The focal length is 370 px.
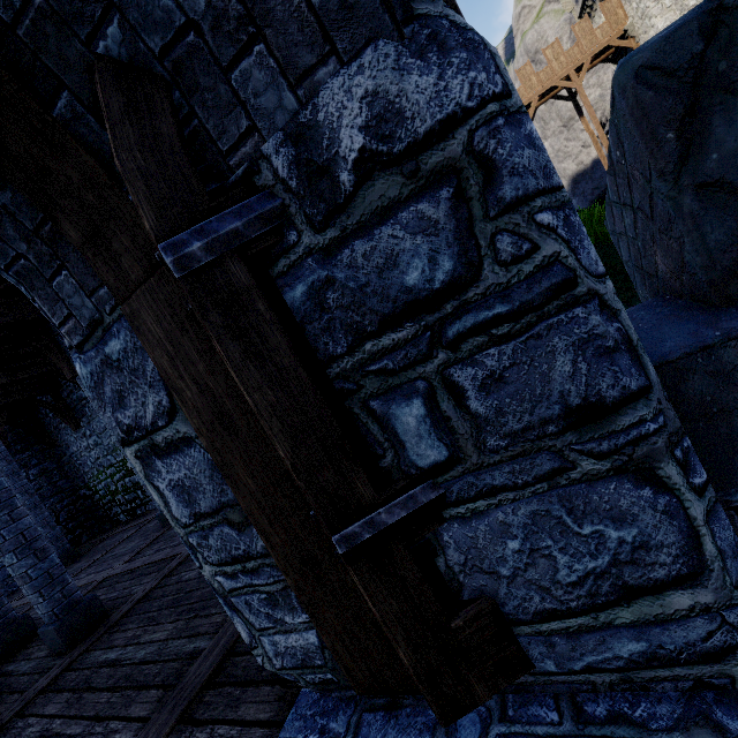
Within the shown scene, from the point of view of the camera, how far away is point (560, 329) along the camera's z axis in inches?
42.5

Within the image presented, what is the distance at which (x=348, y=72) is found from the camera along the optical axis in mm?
1084

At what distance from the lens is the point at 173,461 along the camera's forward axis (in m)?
1.89

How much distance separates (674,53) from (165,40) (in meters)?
1.69

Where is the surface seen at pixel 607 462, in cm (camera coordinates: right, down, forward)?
(73, 29, 113)

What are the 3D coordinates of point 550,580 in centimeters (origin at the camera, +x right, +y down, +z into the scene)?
(65, 75, 131)

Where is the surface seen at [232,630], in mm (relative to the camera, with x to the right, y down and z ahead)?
(-1153, 2204, 3113)

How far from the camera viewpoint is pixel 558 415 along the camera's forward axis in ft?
3.76

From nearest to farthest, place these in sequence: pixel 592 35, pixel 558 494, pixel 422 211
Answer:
pixel 422 211
pixel 558 494
pixel 592 35

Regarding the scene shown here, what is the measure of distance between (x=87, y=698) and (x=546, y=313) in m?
5.02

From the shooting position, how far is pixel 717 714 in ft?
3.85

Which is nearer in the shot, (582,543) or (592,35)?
(582,543)

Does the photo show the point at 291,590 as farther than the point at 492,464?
Yes

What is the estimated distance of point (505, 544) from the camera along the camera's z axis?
1337 millimetres

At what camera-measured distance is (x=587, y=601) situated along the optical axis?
50.6 inches

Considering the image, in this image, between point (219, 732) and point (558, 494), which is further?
point (219, 732)

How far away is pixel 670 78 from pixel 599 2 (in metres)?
41.4

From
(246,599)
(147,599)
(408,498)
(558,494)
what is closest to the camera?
(558,494)

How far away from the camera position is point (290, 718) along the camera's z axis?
199 centimetres

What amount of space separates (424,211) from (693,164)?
103 centimetres

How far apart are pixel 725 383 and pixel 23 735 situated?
19.2 feet

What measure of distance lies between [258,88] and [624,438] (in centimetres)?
157

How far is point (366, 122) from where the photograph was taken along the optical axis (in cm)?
111
